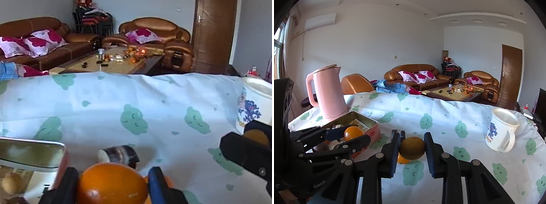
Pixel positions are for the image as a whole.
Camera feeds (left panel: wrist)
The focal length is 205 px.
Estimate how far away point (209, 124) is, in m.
0.364
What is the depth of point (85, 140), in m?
0.311
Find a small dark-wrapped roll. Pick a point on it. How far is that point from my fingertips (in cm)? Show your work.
Where the fingertips would meet: pixel (112, 174), depth ~ 13.1 cm
Small dark-wrapped roll: pixel (119, 155), depth ~ 23.4 cm
Forward = object depth - fingertip depth = 23.4 - 13.1 = 10.3 cm
Right of the fingertips ~ 0.8 cm
Down from the fingertips ~ 0.4 cm
Distance = sqrt(forward**2 + right**2 + down**2) = sqrt(10.3**2 + 0.8**2 + 0.4**2) = 10.3 cm
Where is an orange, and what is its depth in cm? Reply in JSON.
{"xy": [111, 193], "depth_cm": 10.1}
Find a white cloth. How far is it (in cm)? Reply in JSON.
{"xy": [106, 106], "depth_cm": 36.4}
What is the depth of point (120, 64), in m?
1.826
